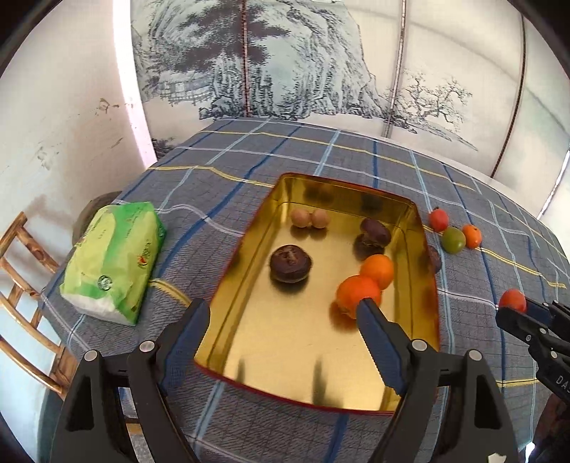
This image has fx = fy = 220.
Input: Which is nearer in depth, the spot at pixel (x=327, y=336) or the spot at pixel (x=259, y=292)?
[a] the spot at pixel (x=327, y=336)
[b] the spot at pixel (x=259, y=292)
Output: [a] the spot at pixel (x=327, y=336)
Input: How far off is the spot at pixel (x=411, y=280) from whoever took this picture?
[a] 401 mm
[b] 204 mm
Output: [b] 204 mm
Input: Estimate the camera's range to the spot at pixel (x=169, y=186).
[a] 330 mm
[b] 210 mm
Output: [a] 330 mm
Input: If I'm looking through this camera, how far away is the spot at pixel (x=253, y=373)?
[a] 155 mm
[b] 299 mm
Output: [a] 155 mm
Input: What's the z-distance of the spot at pixel (x=241, y=209) from the camera?
[a] 643 mm
[b] 293 mm
[c] 133 mm
[d] 61 mm
Output: [b] 293 mm
Input: Distance, the spot at pixel (x=407, y=294) to the spot at pixel (x=253, y=373)?
[a] 170 mm
[b] 82 mm
Output: [a] 170 mm
Input: How far does the spot at pixel (x=259, y=292) sit from the spot at pixel (x=241, y=209)?
[a] 131 mm
[b] 78 mm
Output: [a] 131 mm
Input: Estimate the camera's range to the spot at pixel (x=407, y=294).
[a] 281 mm
[b] 143 mm
[c] 200 mm
Output: [c] 200 mm
